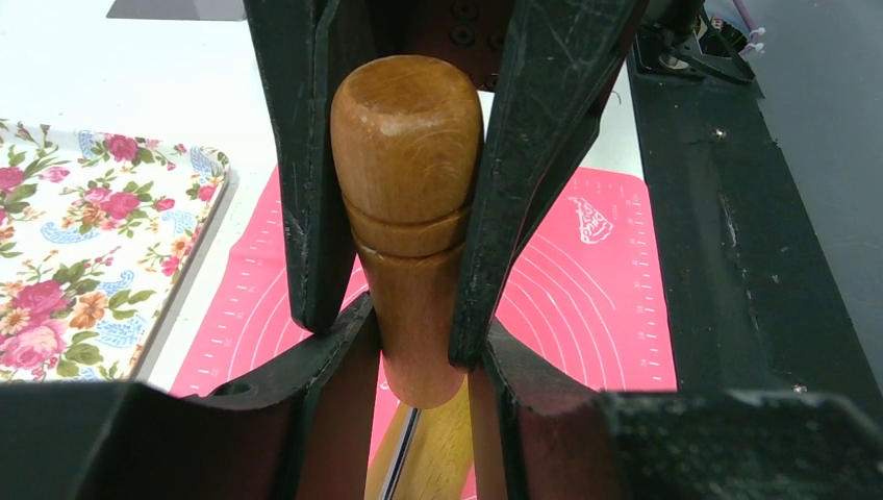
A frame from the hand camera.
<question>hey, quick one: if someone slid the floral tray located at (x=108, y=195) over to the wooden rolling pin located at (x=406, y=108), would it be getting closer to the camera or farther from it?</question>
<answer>closer</answer>
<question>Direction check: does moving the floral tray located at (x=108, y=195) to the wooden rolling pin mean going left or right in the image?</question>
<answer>right</answer>
